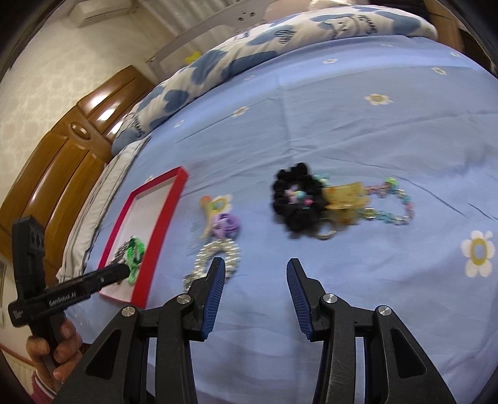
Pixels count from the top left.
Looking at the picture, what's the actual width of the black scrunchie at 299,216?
2.2 inches
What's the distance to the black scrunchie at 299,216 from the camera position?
7.1 inches
